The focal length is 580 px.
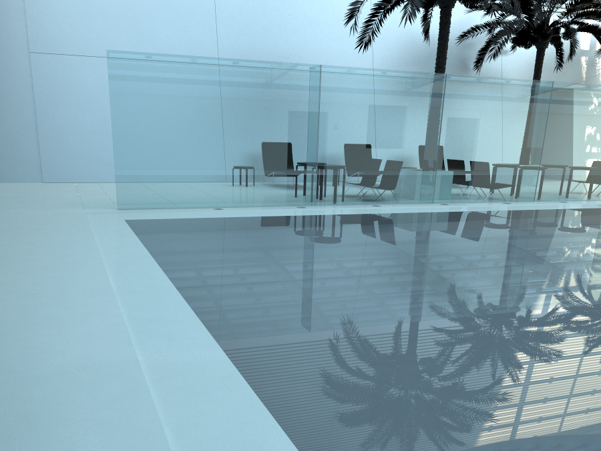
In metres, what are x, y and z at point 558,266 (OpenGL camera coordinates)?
(3.10, -0.51, -7.11)

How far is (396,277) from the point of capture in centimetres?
629

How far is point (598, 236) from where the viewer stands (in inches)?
379

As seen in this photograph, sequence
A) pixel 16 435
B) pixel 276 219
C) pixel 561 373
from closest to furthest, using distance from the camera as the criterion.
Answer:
1. pixel 16 435
2. pixel 561 373
3. pixel 276 219

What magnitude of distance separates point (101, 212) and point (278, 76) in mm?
4149

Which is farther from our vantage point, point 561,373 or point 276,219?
point 276,219

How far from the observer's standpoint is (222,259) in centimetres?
695

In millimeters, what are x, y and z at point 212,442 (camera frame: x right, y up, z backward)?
(-420, -1029, -2647)

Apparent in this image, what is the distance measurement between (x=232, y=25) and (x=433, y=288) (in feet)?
46.2

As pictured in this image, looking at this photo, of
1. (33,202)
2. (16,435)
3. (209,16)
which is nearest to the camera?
(16,435)

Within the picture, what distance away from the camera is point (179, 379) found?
337 cm

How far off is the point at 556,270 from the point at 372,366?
13.2 ft

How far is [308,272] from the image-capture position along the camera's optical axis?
21.0ft

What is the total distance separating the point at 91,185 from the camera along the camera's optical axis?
15.4 m

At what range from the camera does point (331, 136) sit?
39.9 feet

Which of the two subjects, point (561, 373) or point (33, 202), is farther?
point (33, 202)

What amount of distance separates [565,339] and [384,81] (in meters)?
8.82

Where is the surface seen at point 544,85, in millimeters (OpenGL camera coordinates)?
(5429, 3042, -13923)

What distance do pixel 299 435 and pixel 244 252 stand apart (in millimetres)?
4754

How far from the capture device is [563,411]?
3.16 meters

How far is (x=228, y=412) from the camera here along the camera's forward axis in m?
2.98

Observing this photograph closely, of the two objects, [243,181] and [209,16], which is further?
[209,16]

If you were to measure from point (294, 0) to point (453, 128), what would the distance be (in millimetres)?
8003
